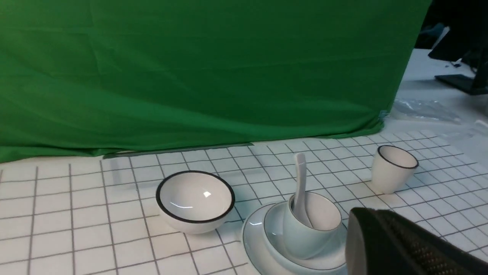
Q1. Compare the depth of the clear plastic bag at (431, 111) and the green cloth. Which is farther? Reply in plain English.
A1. The farther one is the clear plastic bag.

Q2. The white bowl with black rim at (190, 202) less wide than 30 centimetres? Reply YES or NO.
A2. YES

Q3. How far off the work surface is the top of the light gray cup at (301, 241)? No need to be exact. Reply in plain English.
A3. Its top is 9 centimetres up.

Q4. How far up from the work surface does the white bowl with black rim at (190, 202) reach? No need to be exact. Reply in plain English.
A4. I'd say 5 centimetres.

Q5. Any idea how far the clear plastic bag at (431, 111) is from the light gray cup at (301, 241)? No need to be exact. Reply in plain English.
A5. Estimated: 85 centimetres.

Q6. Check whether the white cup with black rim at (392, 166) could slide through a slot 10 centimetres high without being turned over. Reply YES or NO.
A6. YES

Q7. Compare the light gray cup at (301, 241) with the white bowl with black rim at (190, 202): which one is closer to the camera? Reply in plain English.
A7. Should be the light gray cup.

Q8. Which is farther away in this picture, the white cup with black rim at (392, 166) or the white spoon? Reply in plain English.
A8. The white cup with black rim, by depth.

